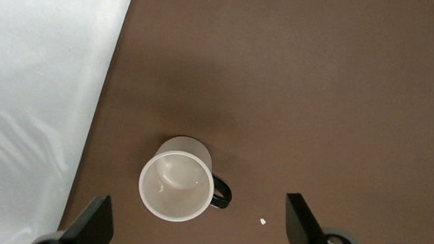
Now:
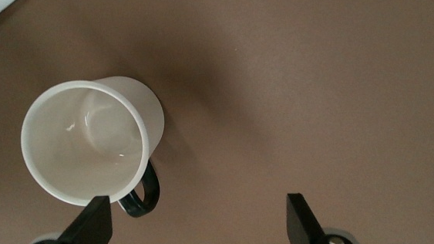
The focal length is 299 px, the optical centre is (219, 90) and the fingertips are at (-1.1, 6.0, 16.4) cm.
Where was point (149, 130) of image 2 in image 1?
[203, 160]
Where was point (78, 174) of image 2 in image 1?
[181, 205]
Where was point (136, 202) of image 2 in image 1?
[220, 199]
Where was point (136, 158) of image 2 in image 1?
[205, 179]
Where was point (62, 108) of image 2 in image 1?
[151, 179]
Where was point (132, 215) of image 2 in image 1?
[222, 207]
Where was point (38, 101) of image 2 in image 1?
[141, 182]
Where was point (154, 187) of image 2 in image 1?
[225, 187]
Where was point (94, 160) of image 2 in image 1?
[183, 194]
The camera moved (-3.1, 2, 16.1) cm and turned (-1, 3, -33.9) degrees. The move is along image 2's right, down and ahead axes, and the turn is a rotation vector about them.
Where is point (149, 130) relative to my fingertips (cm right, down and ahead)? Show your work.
Match in image 1: (203, 160)
Lens distortion: small
With the camera's turn undone = (203, 160) rotated by (1, -3, 33.9) degrees = (153, 130)
Shift in x = 153 − 149 = 4 px, too small to triangulate
Depth ≈ 24.5 cm
Right of the camera = (x − centre x) × depth ÷ focal length = (149 − 219) × 24.5 ÷ 299 = -5.7 cm
Down from the camera = (y − centre y) × depth ÷ focal length = (130 − 90) × 24.5 ÷ 299 = 3.3 cm
Offset = (right, down, depth) − fingertips = (-5.7, 3.3, 24.5) − (-1.1, 6.0, 16.4) = (-4.6, -2.7, 8.1) cm
Would closing now pinch that exact spot? no
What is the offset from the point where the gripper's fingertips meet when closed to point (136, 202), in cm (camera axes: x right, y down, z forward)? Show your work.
Match in image 1: (220, 199)
Lens distortion: small
With the camera's turn undone = (220, 199) rotated by (1, -3, 33.9) degrees = (146, 172)
Shift in y = 172 − 202 = -30 px
Pixels from centre = 172 − 90 = 82 px
Depth = (focal length × move down − pixels from centre × move ahead) ÷ shift = (299 × 2 − 82 × 16.1) ÷ (-30) = (598 − 1320.2) ÷ (-30) = -722.2 ÷ (-30) = 24.1 cm
Right of the camera = (x − centre x) × depth ÷ focal length = (136 − 219) × 24.1 ÷ 299 = -6.7 cm
Down from the camera = (y − centre y) × depth ÷ focal length = (202 − 90) × 24.1 ÷ 299 = 9.0 cm
Offset = (right, down, depth) − fingertips = (-6.7, 9.0, 24.1) − (-1.1, 6.0, 16.4) = (-5.6, 3.0, 7.7) cm
Would closing now pinch that exact spot? no
